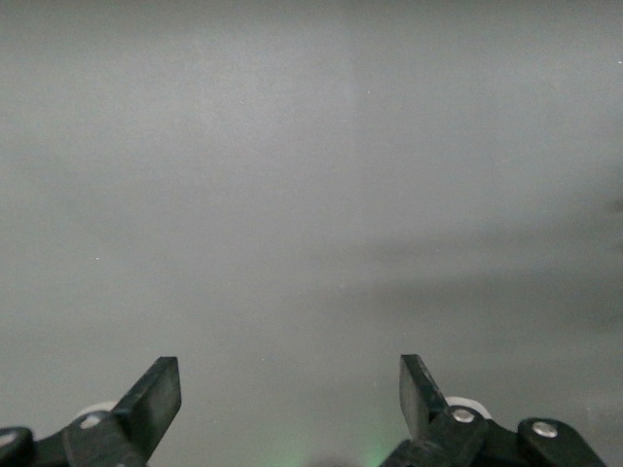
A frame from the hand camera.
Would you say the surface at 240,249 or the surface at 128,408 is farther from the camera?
The surface at 240,249
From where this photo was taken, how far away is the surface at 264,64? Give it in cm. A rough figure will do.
Approx. 53 cm
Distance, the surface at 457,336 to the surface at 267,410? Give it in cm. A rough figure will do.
Approx. 35 cm
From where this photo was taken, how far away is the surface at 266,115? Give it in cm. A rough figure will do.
Approx. 54 cm
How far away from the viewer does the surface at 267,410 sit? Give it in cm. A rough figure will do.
Approx. 65 cm
